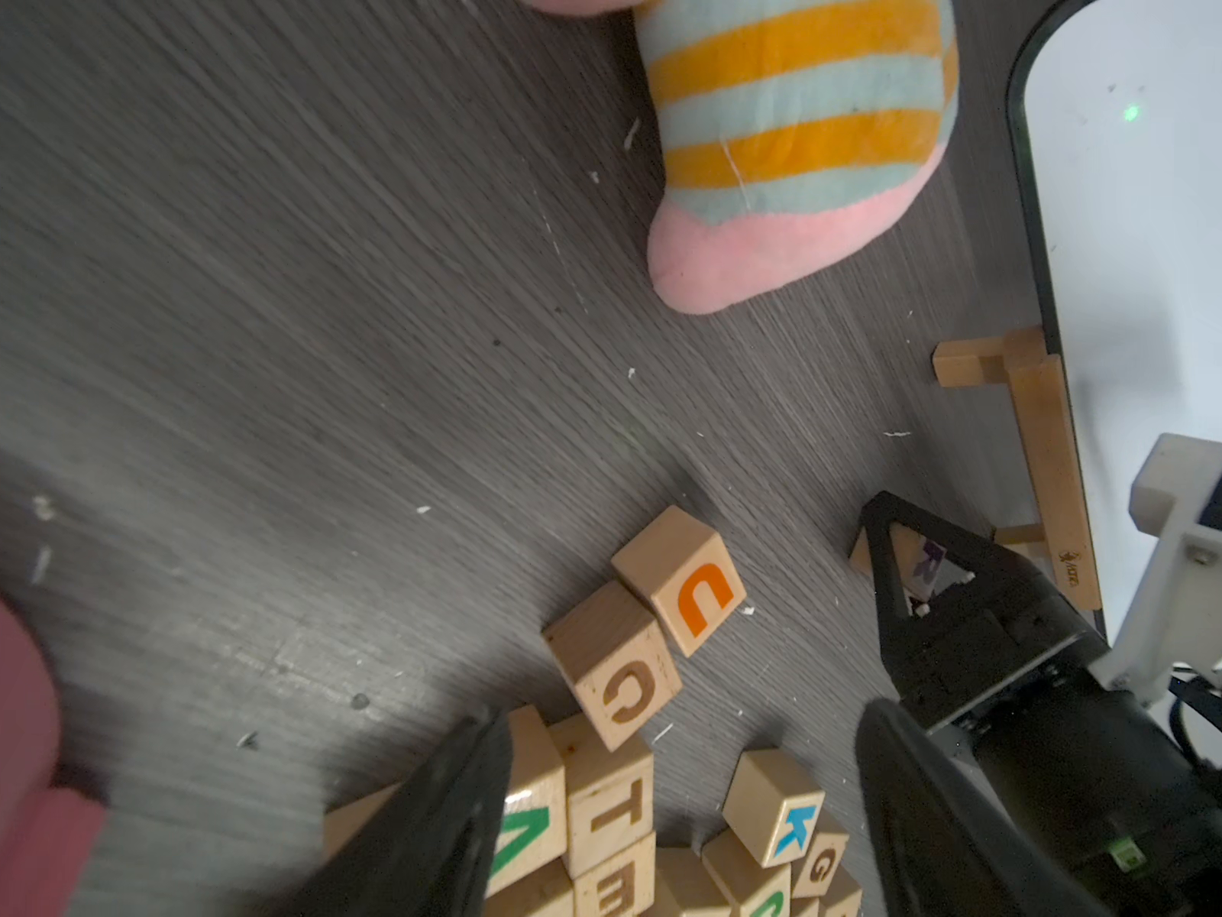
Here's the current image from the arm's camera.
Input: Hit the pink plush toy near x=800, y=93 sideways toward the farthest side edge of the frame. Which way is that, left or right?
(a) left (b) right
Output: a
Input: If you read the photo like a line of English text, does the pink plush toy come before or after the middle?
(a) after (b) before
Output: a
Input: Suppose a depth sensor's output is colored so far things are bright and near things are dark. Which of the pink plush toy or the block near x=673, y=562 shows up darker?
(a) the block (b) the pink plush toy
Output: b
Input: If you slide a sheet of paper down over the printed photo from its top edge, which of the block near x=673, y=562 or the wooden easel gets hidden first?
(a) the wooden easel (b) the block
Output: a
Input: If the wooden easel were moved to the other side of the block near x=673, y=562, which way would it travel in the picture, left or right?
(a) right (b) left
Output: b
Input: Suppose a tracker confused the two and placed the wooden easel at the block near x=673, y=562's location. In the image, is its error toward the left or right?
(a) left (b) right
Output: a
